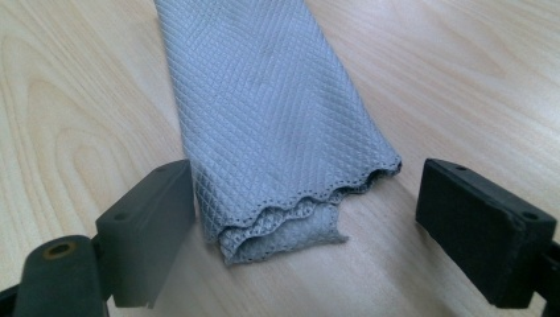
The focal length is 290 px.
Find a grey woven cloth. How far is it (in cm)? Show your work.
Location: (288, 148)
Opposite edges: (183, 136), (357, 96)
Span in the image = sqrt((357 - 183)**2 + (136 - 96)**2) = 179 px
True span ~ 7.1 cm
Distance = focal length * true span / span in the image = 290 * 7.1 / 179 = 11.5 cm
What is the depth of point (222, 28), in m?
0.14
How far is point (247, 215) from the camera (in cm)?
9.0
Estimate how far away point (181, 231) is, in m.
0.08
